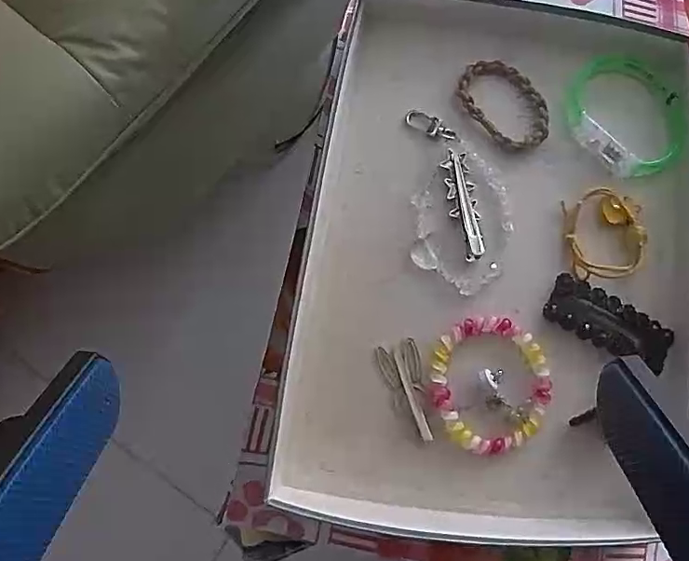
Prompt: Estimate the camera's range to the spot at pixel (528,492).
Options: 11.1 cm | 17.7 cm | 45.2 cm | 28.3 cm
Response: 28.3 cm

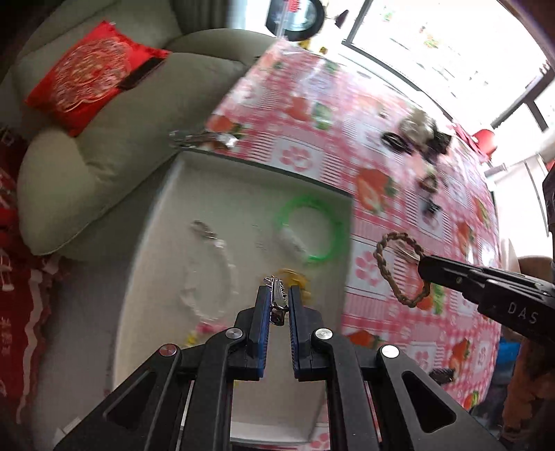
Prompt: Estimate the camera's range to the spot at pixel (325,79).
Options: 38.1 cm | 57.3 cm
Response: 38.1 cm

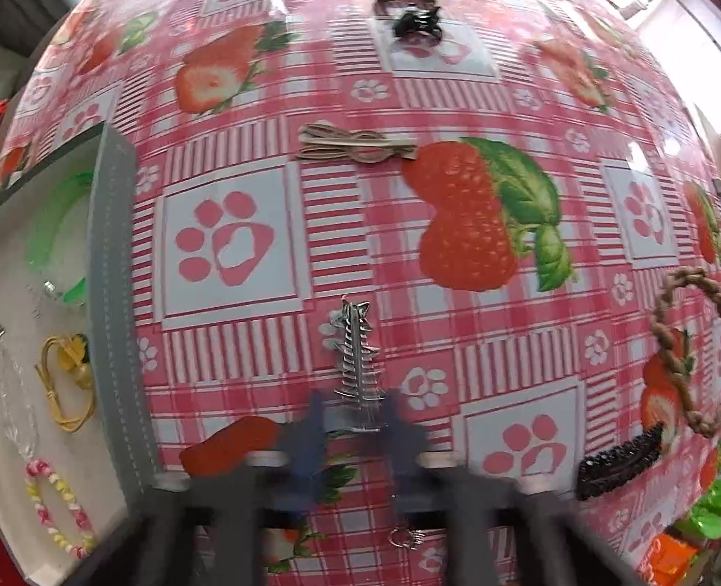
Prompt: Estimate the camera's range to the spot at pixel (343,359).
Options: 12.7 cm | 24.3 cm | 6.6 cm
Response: 12.7 cm

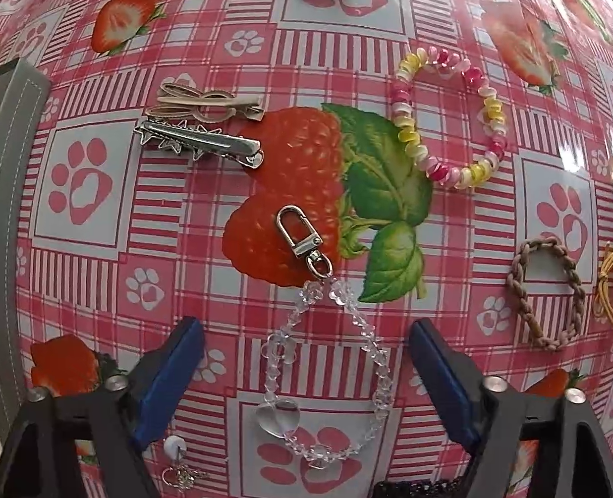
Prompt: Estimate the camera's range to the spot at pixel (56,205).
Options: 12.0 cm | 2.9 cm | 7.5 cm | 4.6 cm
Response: 12.0 cm

